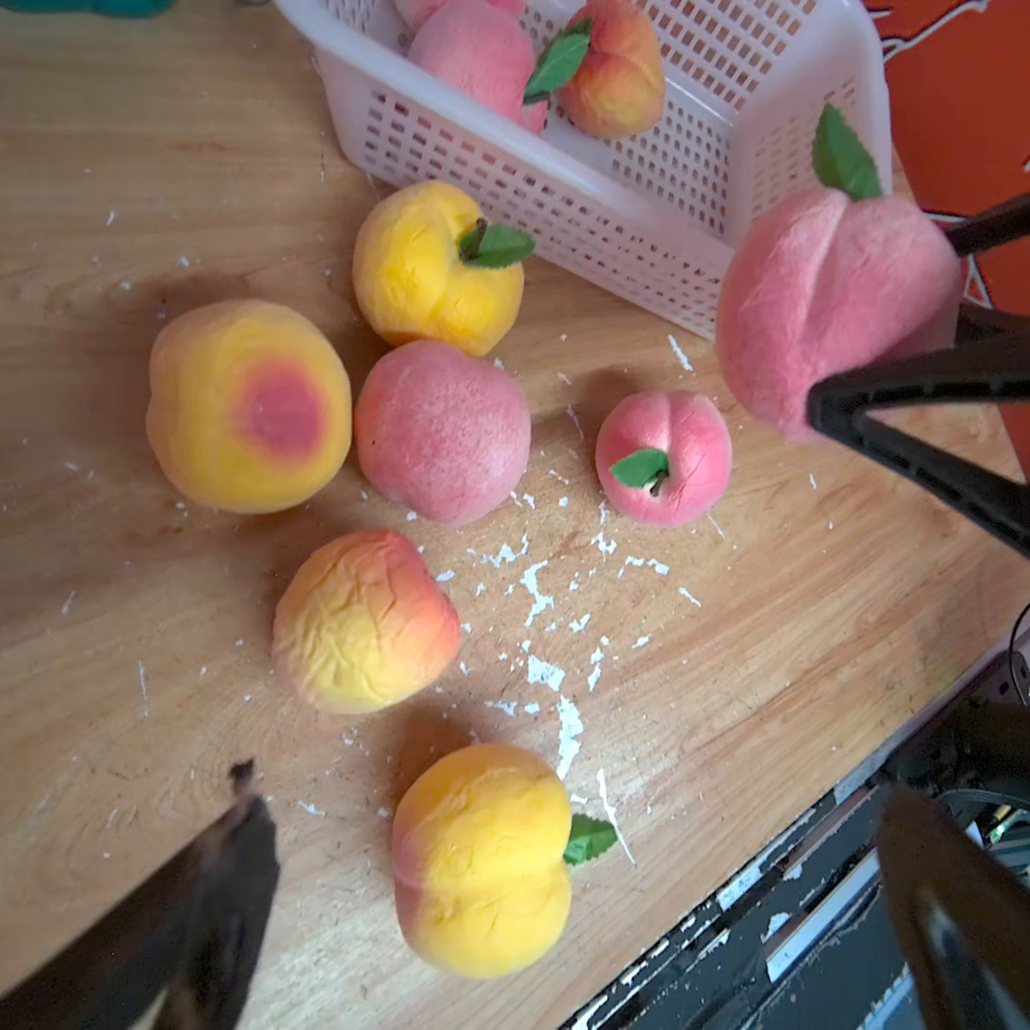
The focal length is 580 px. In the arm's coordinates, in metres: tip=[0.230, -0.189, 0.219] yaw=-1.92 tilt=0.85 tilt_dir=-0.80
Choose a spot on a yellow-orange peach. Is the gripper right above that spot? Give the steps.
Yellow-orange peach: at (614, 91)
Going straight down, the gripper lands at: (366, 727)
Offset right in the image ~ 0.109 m
Offset up in the image ~ 0.343 m
Image right, in the arm's axes = (cos(yaw), sin(yaw)) = (cos(-1.92), sin(-1.92)) = (-0.342, -0.940)
Image up, in the arm's axes = (-sin(yaw), cos(yaw)) = (0.940, -0.342)
Move = offset right * image right + offset up * image up = 0.109 * (-0.342, -0.940) + 0.343 * (0.940, -0.342) = (0.285, -0.220) m
New position = tip + move = (0.230, -0.189) + (0.285, -0.220) = (0.515, -0.409) m
Distance to move = sqrt(0.285**2 + (-0.220)**2) = 0.360 m
Lined up (within 0.02 m)? 0.360 >= 0.02, so no
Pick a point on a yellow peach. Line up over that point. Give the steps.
Yellow peach: at (369, 634)
Going straight down, the gripper lands at: (366, 727)
Offset right in the image ~ -0.012 m
Offset up in the image ~ 0.035 m
Image right, in the arm's axes = (cos(yaw), sin(yaw)) = (cos(-1.92), sin(-1.92)) = (-0.342, -0.940)
Image up, in the arm's axes = (-sin(yaw), cos(yaw)) = (0.940, -0.342)
Move = offset right * image right + offset up * image up = -0.012 * (-0.342, -0.940) + 0.035 * (0.940, -0.342) = (0.037, -0.001) m
New position = tip + move = (0.230, -0.189) + (0.037, -0.001) = (0.267, -0.190) m
Distance to move = sqrt(0.037**2 + (-0.001)**2) = 0.037 m
Lined up to begin with (within 0.02 m)? 0.037 >= 0.02, so no
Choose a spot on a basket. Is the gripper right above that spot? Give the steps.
Basket: at (638, 212)
Going straight down, the gripper lands at: (366, 727)
Offset right in the image ~ 0.087 m
Offset up in the image ~ 0.215 m
Image right, in the arm's axes = (cos(yaw), sin(yaw)) = (cos(-1.92), sin(-1.92)) = (-0.342, -0.940)
Image up, in the arm's axes = (-sin(yaw), cos(yaw)) = (0.940, -0.342)
Move = offset right * image right + offset up * image up = 0.087 * (-0.342, -0.940) + 0.215 * (0.940, -0.342) = (0.172, -0.155) m
New position = tip + move = (0.230, -0.189) + (0.172, -0.155) = (0.402, -0.344) m
Distance to move = sqrt(0.172**2 + (-0.155)**2) = 0.232 m
Lined up (within 0.02 m)? 0.232 >= 0.02, so no
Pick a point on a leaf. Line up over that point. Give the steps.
Leaf: at (844, 166)
Going straight down, the gripper lands at: (366, 727)
Offset right in the image ~ 0.110 m
Offset up in the image ~ 0.174 m
Image right, in the arm's axes = (cos(yaw), sin(yaw)) = (cos(-1.92), sin(-1.92)) = (-0.342, -0.940)
Image up, in the arm's axes = (-sin(yaw), cos(yaw)) = (0.940, -0.342)
Move = offset right * image right + offset up * image up = 0.110 * (-0.342, -0.940) + 0.174 * (0.940, -0.342) = (0.126, -0.163) m
New position = tip + move = (0.230, -0.189) + (0.126, -0.163) = (0.356, -0.352) m
Distance to move = sqrt(0.126**2 + (-0.163)**2) = 0.206 m
Lined up to begin with (within 0.02 m)? 0.206 >= 0.02, so no
